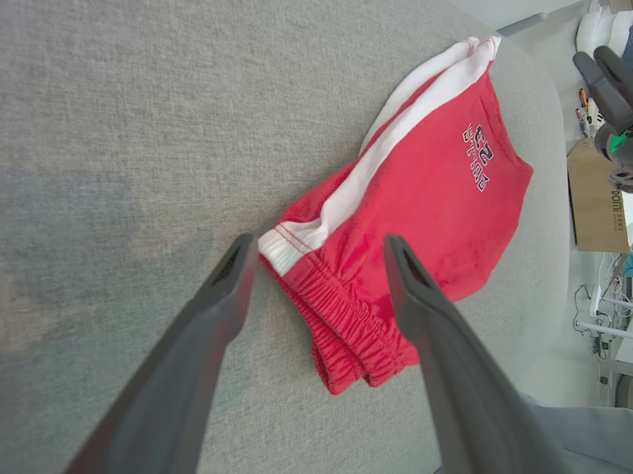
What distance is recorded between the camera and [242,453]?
0.171 m

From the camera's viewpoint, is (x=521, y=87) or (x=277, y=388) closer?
(x=277, y=388)

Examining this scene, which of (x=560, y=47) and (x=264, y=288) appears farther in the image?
(x=560, y=47)

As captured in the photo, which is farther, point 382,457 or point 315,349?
point 382,457

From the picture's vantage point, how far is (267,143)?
0.173 metres

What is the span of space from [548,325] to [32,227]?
2.102ft

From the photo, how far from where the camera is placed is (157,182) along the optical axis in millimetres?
139

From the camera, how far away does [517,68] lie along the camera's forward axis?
1.396ft

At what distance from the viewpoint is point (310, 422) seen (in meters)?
0.199

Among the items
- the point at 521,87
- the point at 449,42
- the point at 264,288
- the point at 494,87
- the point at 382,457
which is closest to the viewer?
the point at 264,288

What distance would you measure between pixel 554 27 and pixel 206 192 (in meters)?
2.868

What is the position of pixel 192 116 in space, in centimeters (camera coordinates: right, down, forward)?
(-5.8, -5.7, 14.8)

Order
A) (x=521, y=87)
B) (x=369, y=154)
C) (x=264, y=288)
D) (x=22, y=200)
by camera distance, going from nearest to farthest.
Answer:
(x=22, y=200) < (x=264, y=288) < (x=369, y=154) < (x=521, y=87)

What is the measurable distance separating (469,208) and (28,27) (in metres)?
0.302

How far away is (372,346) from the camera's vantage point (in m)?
0.175

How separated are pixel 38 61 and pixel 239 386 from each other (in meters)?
0.167

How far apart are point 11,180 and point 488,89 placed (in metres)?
0.370

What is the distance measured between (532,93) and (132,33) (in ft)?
1.704

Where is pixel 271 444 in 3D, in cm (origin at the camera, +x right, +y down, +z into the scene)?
(-2.5, 11.7, 18.3)

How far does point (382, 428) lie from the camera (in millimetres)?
246

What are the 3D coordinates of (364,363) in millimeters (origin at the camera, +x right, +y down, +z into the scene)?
(26, 69, 177)

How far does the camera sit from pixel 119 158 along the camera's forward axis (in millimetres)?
130

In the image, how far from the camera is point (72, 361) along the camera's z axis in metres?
0.123
